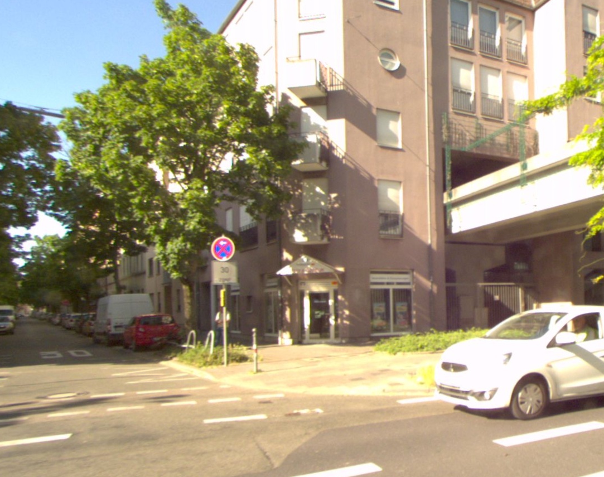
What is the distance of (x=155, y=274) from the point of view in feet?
147

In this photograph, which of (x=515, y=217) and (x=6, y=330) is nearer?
(x=515, y=217)

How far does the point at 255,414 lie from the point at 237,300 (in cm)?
1897

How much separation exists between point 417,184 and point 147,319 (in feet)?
39.1

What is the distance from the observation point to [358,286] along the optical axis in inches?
764

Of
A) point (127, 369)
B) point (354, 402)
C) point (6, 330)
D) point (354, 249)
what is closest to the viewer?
point (354, 402)

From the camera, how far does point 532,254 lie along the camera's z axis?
85.3 ft

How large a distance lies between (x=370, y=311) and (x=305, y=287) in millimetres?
2717

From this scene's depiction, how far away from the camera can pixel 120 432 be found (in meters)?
7.50

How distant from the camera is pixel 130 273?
55268 mm

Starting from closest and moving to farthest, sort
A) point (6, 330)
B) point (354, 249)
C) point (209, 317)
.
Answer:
point (354, 249) < point (209, 317) < point (6, 330)

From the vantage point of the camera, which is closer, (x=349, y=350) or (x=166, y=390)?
(x=166, y=390)

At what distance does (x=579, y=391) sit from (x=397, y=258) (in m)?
14.2

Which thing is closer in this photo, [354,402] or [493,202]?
[354,402]

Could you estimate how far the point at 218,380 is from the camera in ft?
40.6

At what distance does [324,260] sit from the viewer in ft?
65.2

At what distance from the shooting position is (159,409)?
30.0ft

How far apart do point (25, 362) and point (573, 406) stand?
18.9 meters

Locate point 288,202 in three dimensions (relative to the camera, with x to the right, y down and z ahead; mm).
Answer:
(-227, -1062, 16703)

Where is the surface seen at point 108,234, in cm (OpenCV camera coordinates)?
(-993, -2, 3211)

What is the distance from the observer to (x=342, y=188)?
782 inches

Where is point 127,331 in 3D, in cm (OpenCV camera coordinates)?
(-677, 395, 2343)

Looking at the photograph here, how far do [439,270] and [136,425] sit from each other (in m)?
14.9
